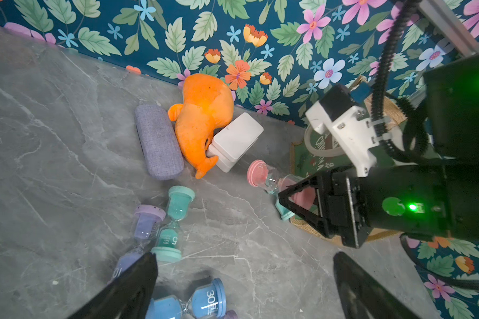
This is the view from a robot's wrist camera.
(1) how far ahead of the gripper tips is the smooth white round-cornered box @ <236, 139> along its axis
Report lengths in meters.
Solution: Approximately 0.303 meters
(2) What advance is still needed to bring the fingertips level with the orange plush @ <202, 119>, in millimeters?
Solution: Approximately 292 millimeters
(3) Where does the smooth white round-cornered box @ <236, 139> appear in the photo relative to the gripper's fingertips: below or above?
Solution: Above
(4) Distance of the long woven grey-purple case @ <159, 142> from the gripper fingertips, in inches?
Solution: Approximately 11.2 inches
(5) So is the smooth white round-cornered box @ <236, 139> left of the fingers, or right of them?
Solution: Left
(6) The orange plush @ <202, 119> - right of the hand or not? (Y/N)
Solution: N
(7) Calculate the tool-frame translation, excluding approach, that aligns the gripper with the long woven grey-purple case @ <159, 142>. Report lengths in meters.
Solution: 0.157 meters to the left, 0.032 meters down
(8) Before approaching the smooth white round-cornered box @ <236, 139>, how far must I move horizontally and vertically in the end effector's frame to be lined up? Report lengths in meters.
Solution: 0.026 meters to the left, 0.054 meters down
